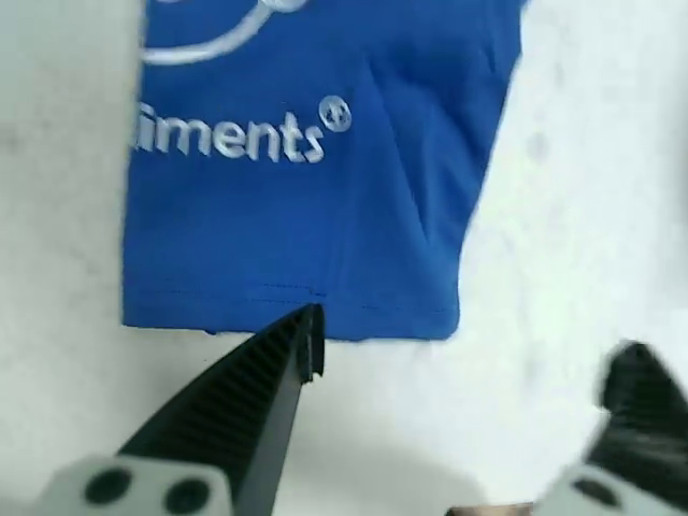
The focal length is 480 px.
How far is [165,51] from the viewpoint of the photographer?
0.208m

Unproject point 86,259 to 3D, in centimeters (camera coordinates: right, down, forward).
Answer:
(-13.4, 0.1, 24.2)

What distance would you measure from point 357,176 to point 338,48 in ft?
0.174

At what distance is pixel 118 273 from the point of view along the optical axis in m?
0.244

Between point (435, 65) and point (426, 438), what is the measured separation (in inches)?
7.31

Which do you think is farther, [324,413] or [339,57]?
[324,413]

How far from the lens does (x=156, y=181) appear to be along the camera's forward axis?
227mm

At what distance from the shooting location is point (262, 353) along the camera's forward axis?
0.112 m

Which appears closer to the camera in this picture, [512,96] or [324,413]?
[512,96]

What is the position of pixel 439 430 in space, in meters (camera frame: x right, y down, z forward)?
(0.045, 0.091, 0.258)

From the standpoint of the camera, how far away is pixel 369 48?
0.200 metres

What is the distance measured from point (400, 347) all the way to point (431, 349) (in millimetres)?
16

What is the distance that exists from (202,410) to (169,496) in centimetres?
2.3

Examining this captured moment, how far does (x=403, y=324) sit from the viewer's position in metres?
0.239

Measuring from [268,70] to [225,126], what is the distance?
0.031 meters

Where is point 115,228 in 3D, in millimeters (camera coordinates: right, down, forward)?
(-116, -15, 236)

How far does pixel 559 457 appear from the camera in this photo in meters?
0.257

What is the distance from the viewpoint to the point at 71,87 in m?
0.217

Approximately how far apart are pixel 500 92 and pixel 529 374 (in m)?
0.135

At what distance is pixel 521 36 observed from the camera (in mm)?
194
